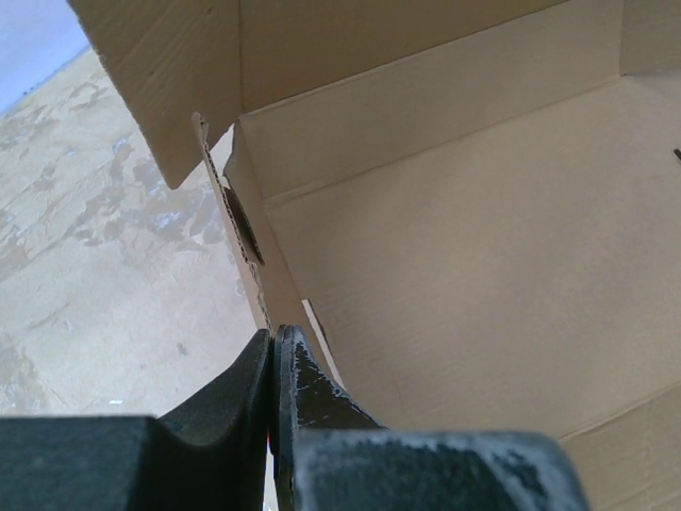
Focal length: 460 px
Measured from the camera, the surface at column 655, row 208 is 29.5cm away.
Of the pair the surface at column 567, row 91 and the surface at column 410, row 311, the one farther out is the surface at column 567, row 91.
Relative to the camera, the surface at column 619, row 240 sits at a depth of 28.8cm.
